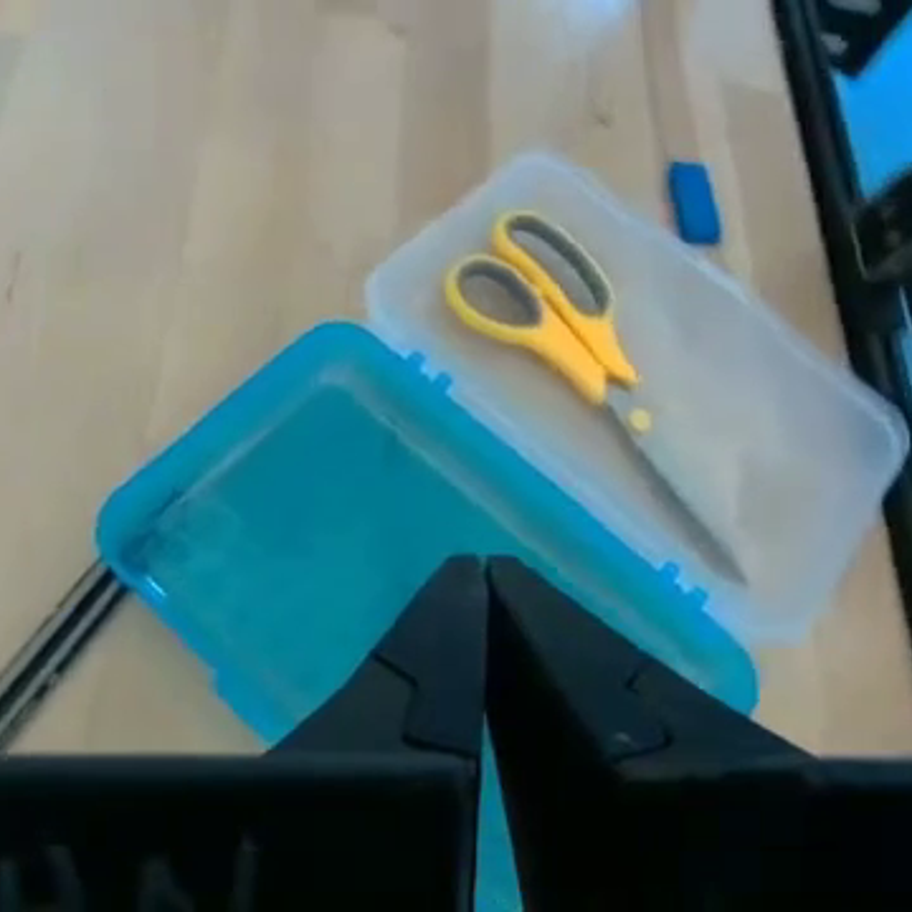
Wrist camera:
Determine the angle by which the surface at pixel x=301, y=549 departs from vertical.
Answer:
90 degrees
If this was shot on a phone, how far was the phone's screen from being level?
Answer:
29 degrees
